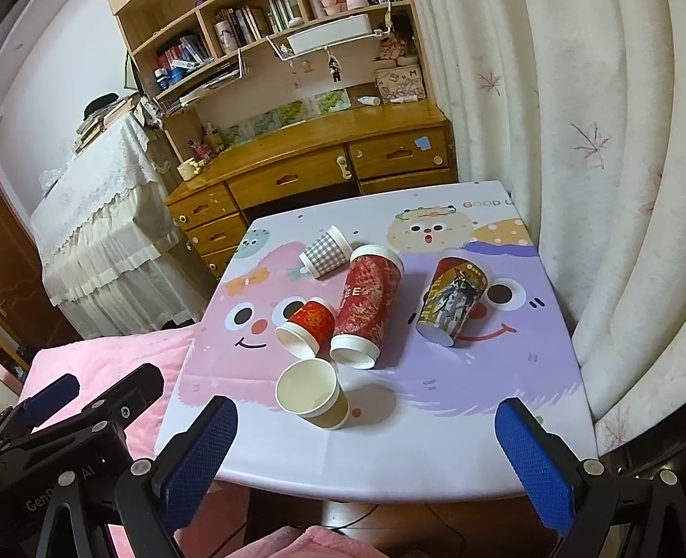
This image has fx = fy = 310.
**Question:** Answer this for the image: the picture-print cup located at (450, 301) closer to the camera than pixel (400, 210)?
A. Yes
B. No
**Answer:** A

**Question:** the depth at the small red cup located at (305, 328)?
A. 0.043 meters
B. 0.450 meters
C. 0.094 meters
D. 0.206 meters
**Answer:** B

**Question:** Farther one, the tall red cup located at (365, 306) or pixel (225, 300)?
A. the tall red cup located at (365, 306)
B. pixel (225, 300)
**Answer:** B

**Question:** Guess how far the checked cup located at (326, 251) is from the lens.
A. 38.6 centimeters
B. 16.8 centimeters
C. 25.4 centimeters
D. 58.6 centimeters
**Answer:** D

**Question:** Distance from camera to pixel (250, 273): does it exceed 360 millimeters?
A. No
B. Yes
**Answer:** B

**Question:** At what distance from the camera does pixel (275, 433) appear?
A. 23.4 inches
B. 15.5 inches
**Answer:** B

